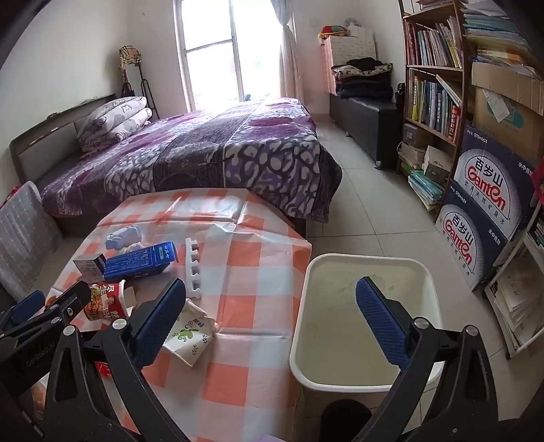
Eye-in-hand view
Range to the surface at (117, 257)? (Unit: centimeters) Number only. 29.8
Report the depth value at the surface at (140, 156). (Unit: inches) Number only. 24.3
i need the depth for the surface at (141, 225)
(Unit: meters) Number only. 0.419
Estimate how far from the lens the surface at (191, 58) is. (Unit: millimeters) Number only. 1927
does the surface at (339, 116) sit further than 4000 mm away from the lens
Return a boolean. false
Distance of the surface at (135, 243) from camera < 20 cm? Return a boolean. false
